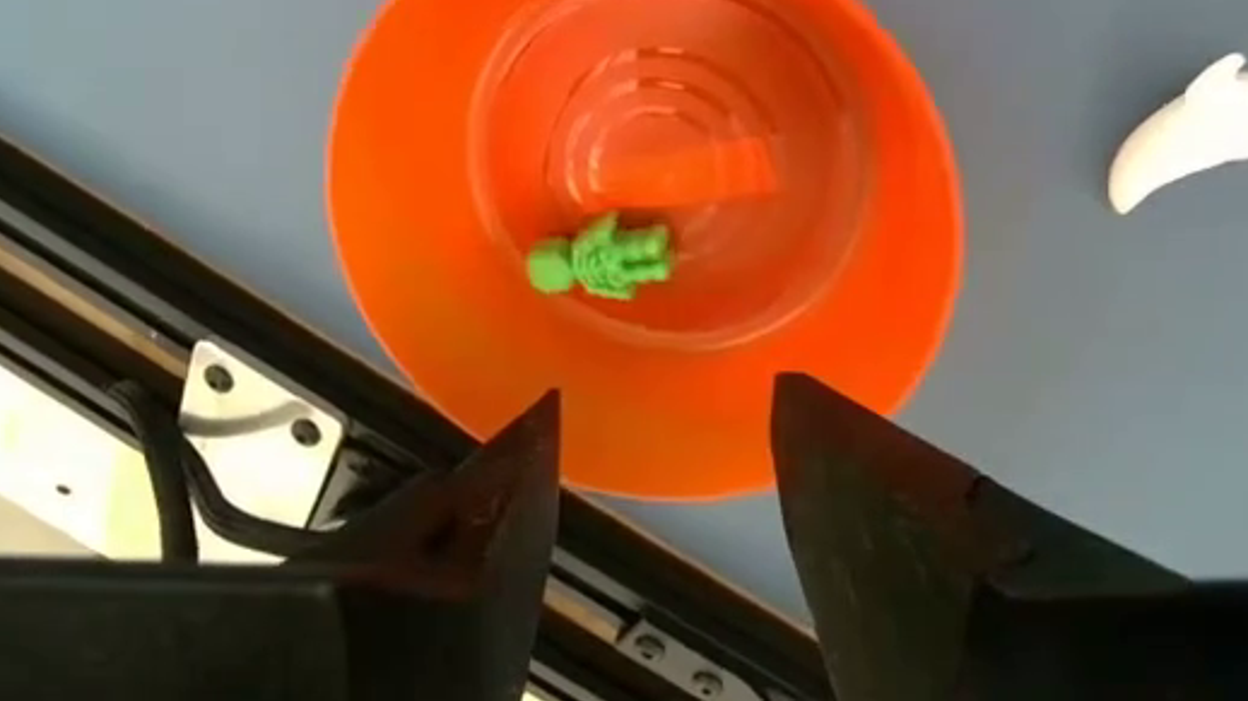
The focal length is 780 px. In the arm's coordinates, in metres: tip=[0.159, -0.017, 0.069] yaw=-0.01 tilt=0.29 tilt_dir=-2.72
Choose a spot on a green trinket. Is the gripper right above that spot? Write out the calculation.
Green trinket: at (601, 263)
Spot straight below the gripper: (713, 207)
Gap right in the picture ≈ -0.024 m
Gap up in the picture ≈ -0.013 m
Picture right, in the arm's axes = (cos(yaw), sin(yaw)) = (cos(-0.01), sin(-0.01)) = (1.000, -0.010)
Picture up, in the arm's axes = (-sin(yaw), cos(yaw)) = (0.010, 1.000)
Move = gap right × picture right + gap up × picture up = -0.024 × (1.000, -0.010) + (-0.013) × (0.010, 1.000) = (-0.024, -0.013) m
Goal = tip + move = (0.159, -0.017) + (-0.024, -0.013) = (0.135, -0.030) m
Length of the move = √((-0.024)² + (-0.013)²) = 0.027 m
Lined up (within 0.02 m)? 0.027 ≥ 0.02, so no
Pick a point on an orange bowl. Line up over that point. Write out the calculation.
Orange bowl: at (401, 319)
Spot straight below the gripper: (713, 207)
Gap right in the picture ≈ -0.063 m
Gap up in the picture ≈ -0.020 m
Picture right, in the arm's axes = (cos(yaw), sin(yaw)) = (cos(-0.01), sin(-0.01)) = (1.000, -0.010)
Picture up, in the arm's axes = (-sin(yaw), cos(yaw)) = (0.010, 1.000)
Move = gap right × picture right + gap up × picture up = -0.063 × (1.000, -0.010) + (-0.020) × (0.010, 1.000) = (-0.063, -0.019) m
Goal = tip + move = (0.159, -0.017) + (-0.063, -0.019) = (0.096, -0.036) m
Length of the move = √((-0.063)² + (-0.019)²) = 0.066 m
Lined up to begin with (within 0.02 m)? 0.066 ≥ 0.02, so no
